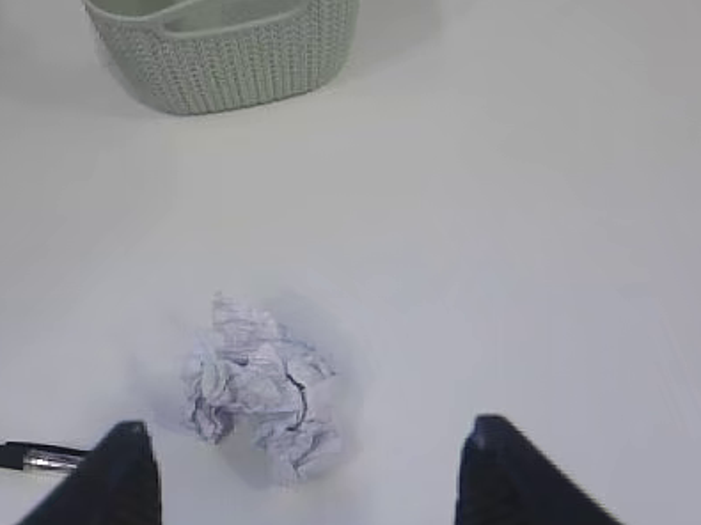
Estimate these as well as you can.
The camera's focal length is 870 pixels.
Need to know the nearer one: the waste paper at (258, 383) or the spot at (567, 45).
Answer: waste paper at (258, 383)
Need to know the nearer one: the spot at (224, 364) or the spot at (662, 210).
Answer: spot at (224, 364)
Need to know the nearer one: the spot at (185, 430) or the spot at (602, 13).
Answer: spot at (185, 430)
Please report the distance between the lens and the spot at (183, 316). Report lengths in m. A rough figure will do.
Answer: 0.44
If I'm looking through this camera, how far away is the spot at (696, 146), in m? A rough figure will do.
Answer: 0.48
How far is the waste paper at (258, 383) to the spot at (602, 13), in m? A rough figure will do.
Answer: 0.32
